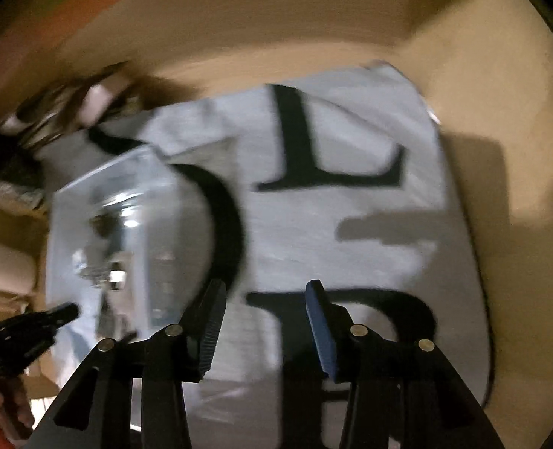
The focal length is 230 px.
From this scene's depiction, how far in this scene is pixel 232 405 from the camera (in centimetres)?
16.1

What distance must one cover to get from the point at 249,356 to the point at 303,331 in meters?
0.053

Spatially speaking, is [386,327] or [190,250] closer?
[386,327]

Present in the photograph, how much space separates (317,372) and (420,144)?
0.261 metres

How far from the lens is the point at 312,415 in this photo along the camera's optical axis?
0.497 ft

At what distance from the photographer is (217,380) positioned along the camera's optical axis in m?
0.172

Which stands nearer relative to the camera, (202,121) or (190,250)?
(190,250)

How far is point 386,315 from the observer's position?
6.87 inches

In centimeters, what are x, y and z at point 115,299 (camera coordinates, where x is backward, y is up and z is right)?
(-17.7, -7.2, -15.4)

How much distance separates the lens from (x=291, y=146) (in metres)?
0.245

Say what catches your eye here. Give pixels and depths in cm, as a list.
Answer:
- blurred bin (119, 236): 23.8 cm

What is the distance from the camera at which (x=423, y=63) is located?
0.701 feet

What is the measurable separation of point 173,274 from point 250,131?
0.182m

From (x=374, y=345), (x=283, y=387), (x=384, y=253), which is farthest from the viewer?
(x=384, y=253)

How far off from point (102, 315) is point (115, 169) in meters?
0.166

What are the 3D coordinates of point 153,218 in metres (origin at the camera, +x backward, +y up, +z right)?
(-0.240, 0.008, -0.140)

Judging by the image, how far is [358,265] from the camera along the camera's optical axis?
195 mm

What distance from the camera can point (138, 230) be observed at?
23.7 cm
